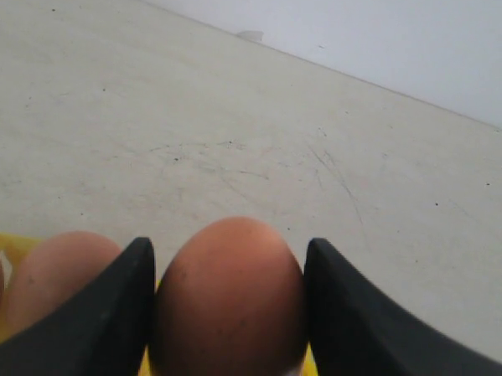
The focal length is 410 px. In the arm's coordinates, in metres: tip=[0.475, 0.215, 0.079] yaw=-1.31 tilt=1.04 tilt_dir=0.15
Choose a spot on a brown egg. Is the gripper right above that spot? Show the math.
Brown egg: at (229, 300)
Going straight down, the gripper lands at: (230, 267)
Offset right in the picture ≈ -0.003 m
Offset up in the picture ≈ -0.016 m
Picture right, in the arm's axes = (cos(yaw), sin(yaw)) = (cos(-1.31), sin(-1.31)) = (0.258, -0.966)
Picture up, in the arm's axes = (-sin(yaw), cos(yaw)) = (0.966, 0.258)
Move = offset right × picture right + offset up × picture up = -0.003 × (0.258, -0.966) + (-0.016) × (0.966, 0.258) = (-0.016, -0.001) m
Target = tip + move = (0.475, 0.215) + (-0.016, -0.001) = (0.459, 0.214) m
Distance to move = √((-0.016)² + (-0.001)²) = 0.016 m
Lined up (within 0.02 m)? 0.016 < 0.02, so yes
